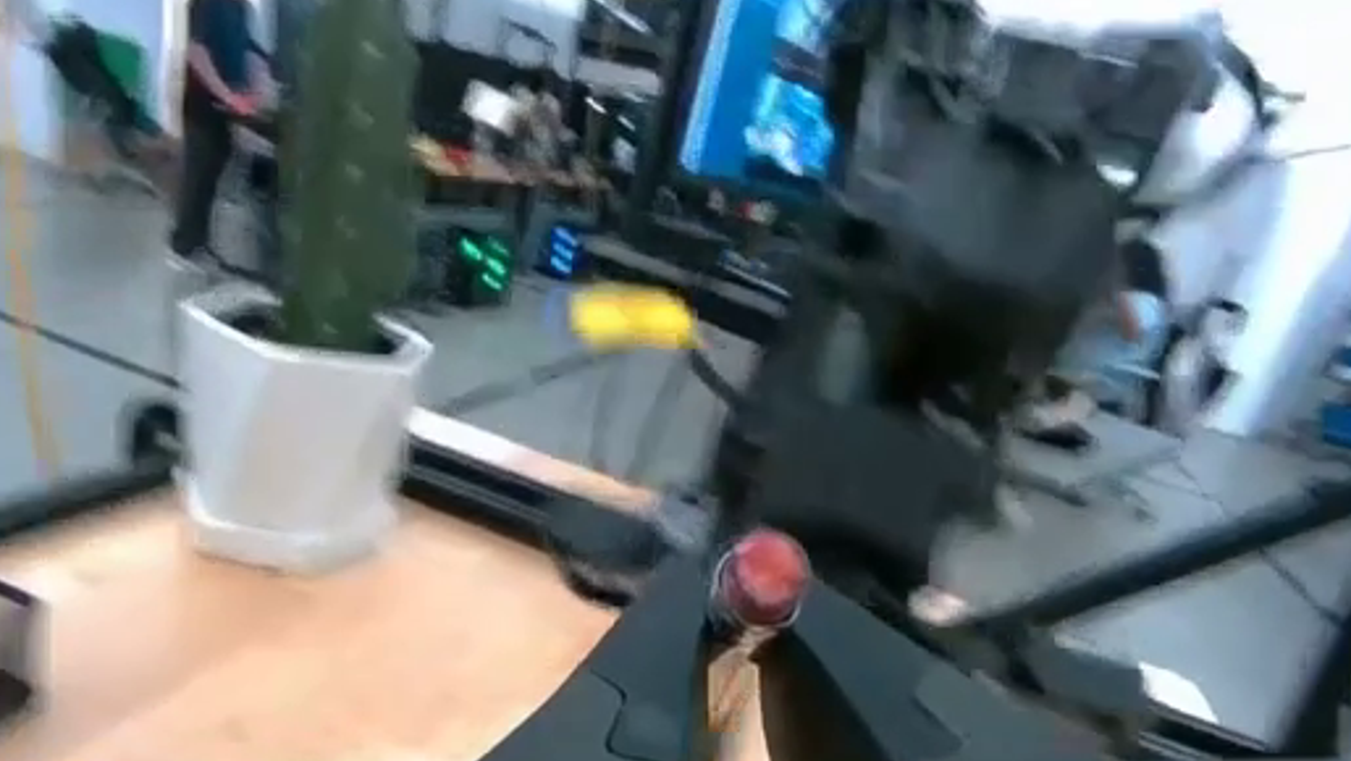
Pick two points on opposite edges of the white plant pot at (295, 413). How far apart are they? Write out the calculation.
Actual size ~ 13.0 cm
Edge pixels: (183, 411), (403, 459)
Size in the image = sqrt((403 - 183)**2 + (459 - 411)**2) = 225 px
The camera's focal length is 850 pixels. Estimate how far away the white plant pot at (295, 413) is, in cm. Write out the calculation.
Depth = focal length * actual size / size in the image = 850 * 13.0 / 225 = 49.1 cm
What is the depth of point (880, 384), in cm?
26.5
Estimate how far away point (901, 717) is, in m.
0.064
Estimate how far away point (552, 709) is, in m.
0.067
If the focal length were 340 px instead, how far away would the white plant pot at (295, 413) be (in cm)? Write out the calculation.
Depth = focal length * actual size / size in the image = 340 * 13.0 / 225 = 19.6 cm
